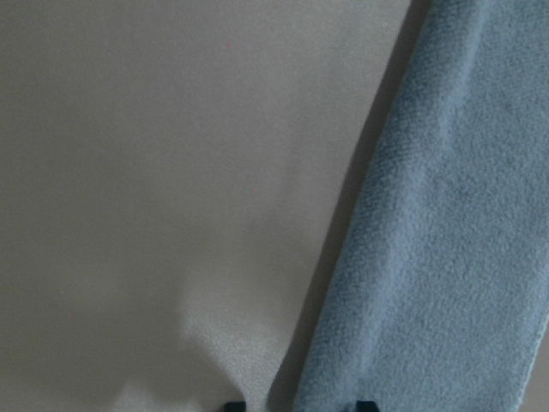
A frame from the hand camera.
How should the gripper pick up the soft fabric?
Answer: Pinch a raised fold or edge
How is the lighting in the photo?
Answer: The lighting is dim, with soft shadows on the surface.
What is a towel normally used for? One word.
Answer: Drying
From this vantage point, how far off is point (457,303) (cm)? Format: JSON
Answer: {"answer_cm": 16.9}
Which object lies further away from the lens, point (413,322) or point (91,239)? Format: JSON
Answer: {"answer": "point (413,322)"}
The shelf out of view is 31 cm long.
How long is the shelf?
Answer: The shelf is 31 cm long.
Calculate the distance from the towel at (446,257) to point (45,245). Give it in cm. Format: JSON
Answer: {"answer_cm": 14.7}
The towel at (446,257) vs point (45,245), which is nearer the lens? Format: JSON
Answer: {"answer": "point (45,245)"}
